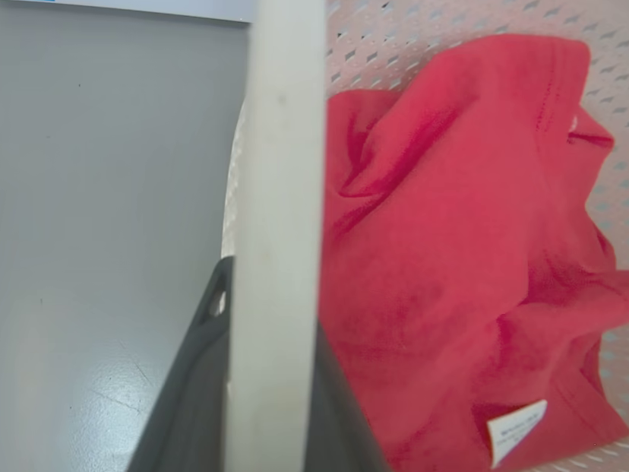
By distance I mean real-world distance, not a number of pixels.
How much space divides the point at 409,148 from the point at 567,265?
8.0cm

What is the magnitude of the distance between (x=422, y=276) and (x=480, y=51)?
0.104 meters

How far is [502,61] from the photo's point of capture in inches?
6.53

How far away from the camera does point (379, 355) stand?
5.88 inches

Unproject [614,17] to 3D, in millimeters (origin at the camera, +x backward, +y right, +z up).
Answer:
(-168, 131, 96)

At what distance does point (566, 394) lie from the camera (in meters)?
0.192

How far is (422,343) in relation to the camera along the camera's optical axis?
14.5cm

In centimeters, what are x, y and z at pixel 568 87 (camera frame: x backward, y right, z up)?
(-17.3, 11.2, 6.6)

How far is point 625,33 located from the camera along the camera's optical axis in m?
0.176

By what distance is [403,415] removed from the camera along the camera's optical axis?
15.1cm

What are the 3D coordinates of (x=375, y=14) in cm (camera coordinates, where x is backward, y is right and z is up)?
(-15.5, 2.6, 9.4)

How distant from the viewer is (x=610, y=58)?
0.622ft

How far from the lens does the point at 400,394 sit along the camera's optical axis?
148mm

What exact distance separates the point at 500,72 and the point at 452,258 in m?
0.086

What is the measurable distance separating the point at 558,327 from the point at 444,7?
0.444 ft

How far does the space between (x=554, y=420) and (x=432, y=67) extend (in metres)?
0.171

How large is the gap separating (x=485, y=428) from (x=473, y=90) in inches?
5.41

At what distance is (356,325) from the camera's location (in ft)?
0.494
